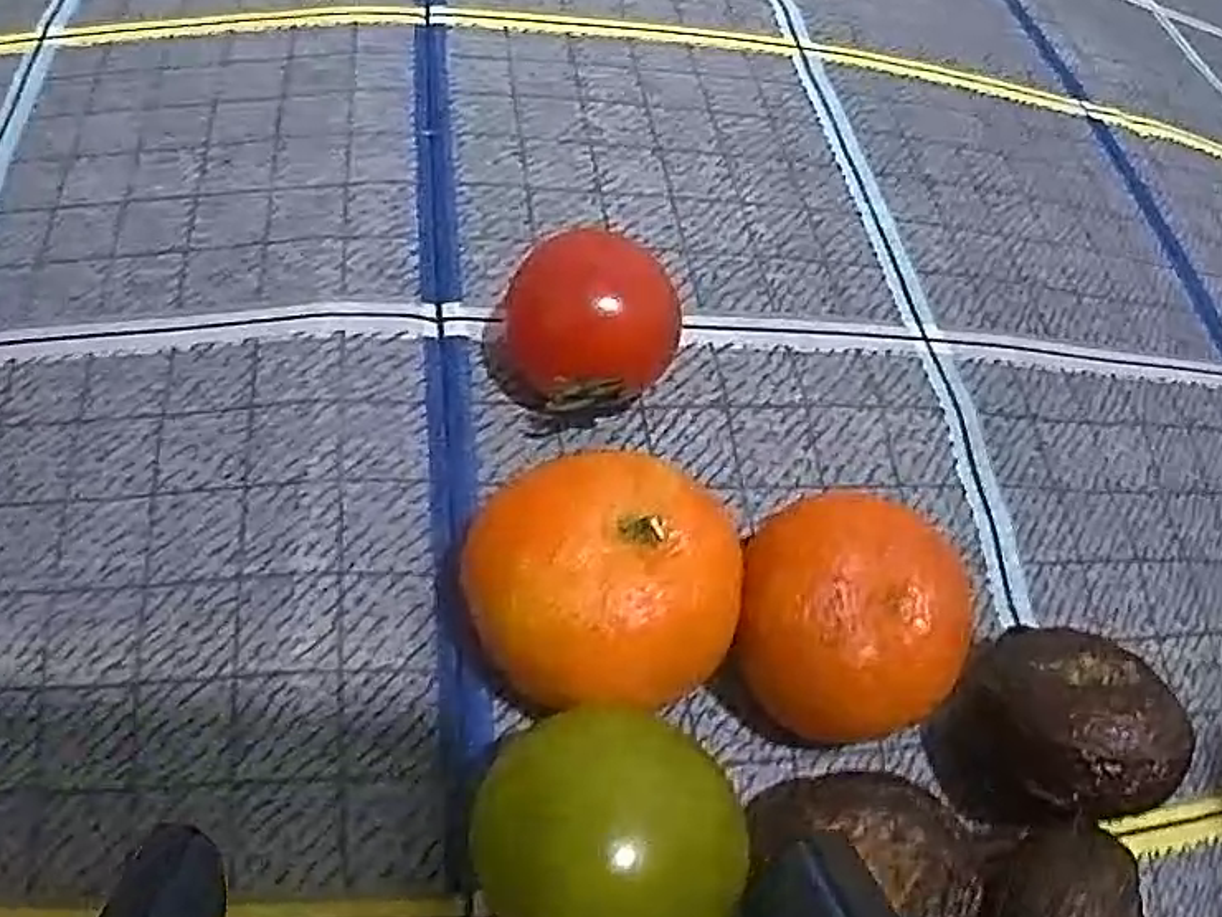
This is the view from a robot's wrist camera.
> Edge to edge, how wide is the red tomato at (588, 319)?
About 3.2 centimeters, judging by the image.
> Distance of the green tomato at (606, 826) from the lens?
11.4 centimeters or so.
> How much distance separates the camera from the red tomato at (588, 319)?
It's about 16.1 centimeters away.
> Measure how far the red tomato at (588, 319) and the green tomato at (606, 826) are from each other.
It comes to 8.5 centimeters.
